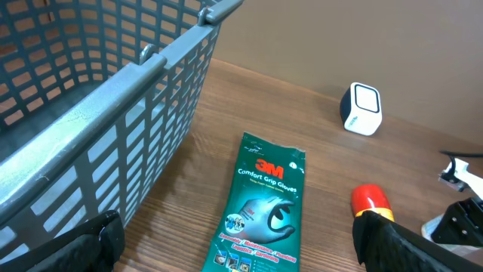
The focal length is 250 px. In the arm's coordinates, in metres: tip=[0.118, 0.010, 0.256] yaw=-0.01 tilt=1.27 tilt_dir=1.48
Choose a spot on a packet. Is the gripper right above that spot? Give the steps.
Packet: at (255, 241)
Spot straight below the gripper: below the image
Offset right in the image: about 0.088 m
Offset up in the image: about 0.106 m
Image right, in the arm's axes = (cos(yaw), sin(yaw)) = (cos(-0.01), sin(-0.01)) = (1.000, -0.010)
Image up, in the arm's axes = (-sin(yaw), cos(yaw)) = (0.010, 1.000)
Move = offset right * image right + offset up * image up = 0.088 * (1.000, -0.010) + 0.106 * (0.010, 1.000) = (0.089, 0.105) m
New position = tip + move = (0.118, 0.010) + (0.089, 0.105) = (0.207, 0.115) m
Distance to move = sqrt(0.089^2 + 0.105^2) = 0.138 m
Lined up (within 0.02 m)? 0.138 >= 0.02, so no
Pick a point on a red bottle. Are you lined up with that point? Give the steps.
Red bottle: at (370, 199)
Spot straight below the gripper: below the image
Offset right in the image: about 0.294 m
Offset up in the image: about 0.190 m
Image right, in the arm's axes = (cos(yaw), sin(yaw)) = (cos(-0.01), sin(-0.01)) = (1.000, -0.010)
Image up, in the arm's axes = (-sin(yaw), cos(yaw)) = (0.010, 1.000)
Move = offset right * image right + offset up * image up = 0.294 * (1.000, -0.010) + 0.190 * (0.010, 1.000) = (0.296, 0.187) m
New position = tip + move = (0.118, 0.010) + (0.296, 0.187) = (0.414, 0.197) m
Distance to move = sqrt(0.296^2 + 0.187^2) = 0.350 m
Lined up (within 0.02 m)? 0.350 >= 0.02, so no
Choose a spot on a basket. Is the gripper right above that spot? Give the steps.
Basket: at (99, 93)
Spot straight below the gripper: below the image
Offset right in the image: about -0.071 m
Offset up in the image: about 0.051 m
Image right, in the arm's axes = (cos(yaw), sin(yaw)) = (cos(-0.01), sin(-0.01)) = (1.000, -0.010)
Image up, in the arm's axes = (-sin(yaw), cos(yaw)) = (0.010, 1.000)
Move = offset right * image right + offset up * image up = -0.071 * (1.000, -0.010) + 0.051 * (0.010, 1.000) = (-0.070, 0.052) m
New position = tip + move = (0.118, 0.010) + (-0.070, 0.052) = (0.048, 0.062) m
Distance to move = sqrt((-0.070)^2 + 0.052^2) = 0.087 m
Lined up (within 0.02 m)? 0.087 >= 0.02, so no
